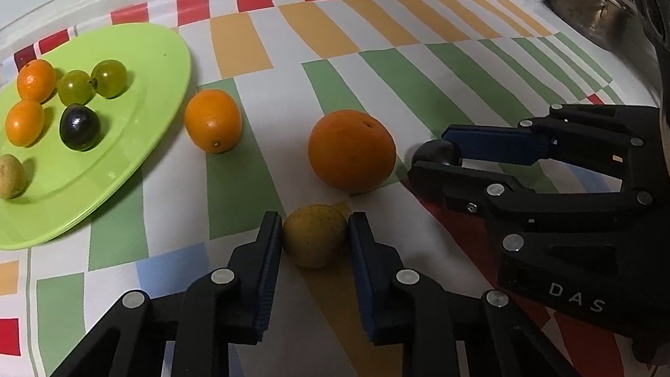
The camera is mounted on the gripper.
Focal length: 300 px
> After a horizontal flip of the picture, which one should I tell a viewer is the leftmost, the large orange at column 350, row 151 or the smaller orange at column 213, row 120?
the large orange
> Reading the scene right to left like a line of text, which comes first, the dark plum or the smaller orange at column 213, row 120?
the dark plum
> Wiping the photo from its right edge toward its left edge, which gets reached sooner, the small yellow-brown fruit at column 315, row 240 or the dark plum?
the dark plum
